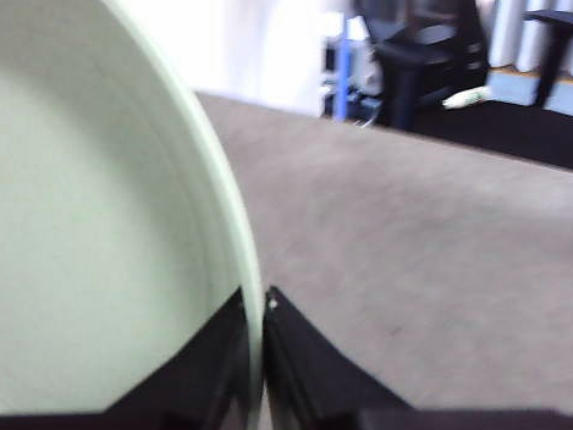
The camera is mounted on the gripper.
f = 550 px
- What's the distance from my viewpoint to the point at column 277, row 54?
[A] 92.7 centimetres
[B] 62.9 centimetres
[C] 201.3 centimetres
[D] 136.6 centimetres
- [D] 136.6 centimetres
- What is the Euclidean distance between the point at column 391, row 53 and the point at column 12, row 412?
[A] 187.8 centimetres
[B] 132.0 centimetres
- [B] 132.0 centimetres
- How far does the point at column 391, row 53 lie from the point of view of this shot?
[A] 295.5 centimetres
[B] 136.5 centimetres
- [B] 136.5 centimetres
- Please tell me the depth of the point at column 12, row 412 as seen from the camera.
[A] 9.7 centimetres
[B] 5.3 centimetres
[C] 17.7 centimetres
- [C] 17.7 centimetres
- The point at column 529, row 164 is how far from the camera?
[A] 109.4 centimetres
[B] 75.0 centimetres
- [B] 75.0 centimetres
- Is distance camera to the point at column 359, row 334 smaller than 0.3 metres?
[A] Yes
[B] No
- [B] No
